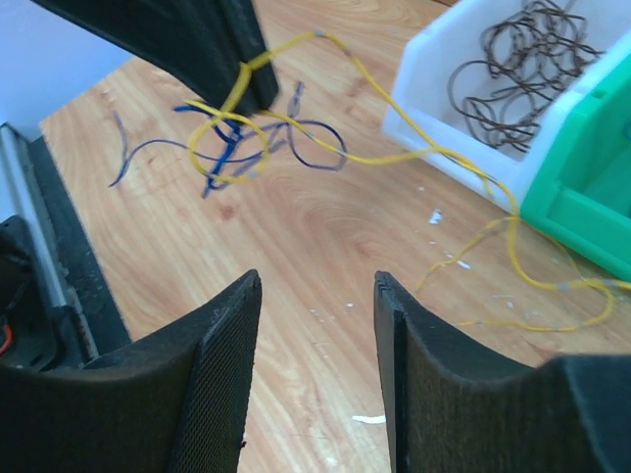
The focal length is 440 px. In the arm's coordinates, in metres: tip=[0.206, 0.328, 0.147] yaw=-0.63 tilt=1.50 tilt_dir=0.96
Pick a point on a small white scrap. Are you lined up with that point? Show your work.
Small white scrap: at (362, 419)
Spot straight below the gripper: (389, 392)
Gap right in the image: about -0.017 m
Gap up in the image: about -0.014 m
Image right, in the arm's axes = (cos(yaw), sin(yaw)) = (cos(-0.63), sin(-0.63)) = (0.808, -0.589)
Image up, in the arm's axes = (-sin(yaw), cos(yaw)) = (0.589, 0.808)
Move = gap right * image right + gap up * image up = -0.017 * (0.808, -0.589) + (-0.014) * (0.589, 0.808) = (-0.022, -0.001) m
Target = tip + move = (0.206, 0.328) + (-0.022, -0.001) = (0.184, 0.327) m
Distance to move = sqrt((-0.022)^2 + (-0.001)^2) = 0.022 m
Lined up (within 0.02 m)? 0.022 >= 0.02, so no
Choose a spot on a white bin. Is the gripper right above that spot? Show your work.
White bin: at (624, 8)
Spot straight below the gripper: (389, 392)
Gap right in the image: about 0.190 m
Gap up in the image: about 0.224 m
Image right, in the arm's axes = (cos(yaw), sin(yaw)) = (cos(-0.63), sin(-0.63)) = (0.808, -0.589)
Image up, in the arm's axes = (-sin(yaw), cos(yaw)) = (0.589, 0.808)
Move = gap right * image right + gap up * image up = 0.190 * (0.808, -0.589) + 0.224 * (0.589, 0.808) = (0.285, 0.069) m
Target = tip + move = (0.206, 0.328) + (0.285, 0.069) = (0.491, 0.397) m
Distance to move = sqrt(0.285^2 + 0.069^2) = 0.293 m
Lined up (within 0.02 m)? 0.293 >= 0.02, so no
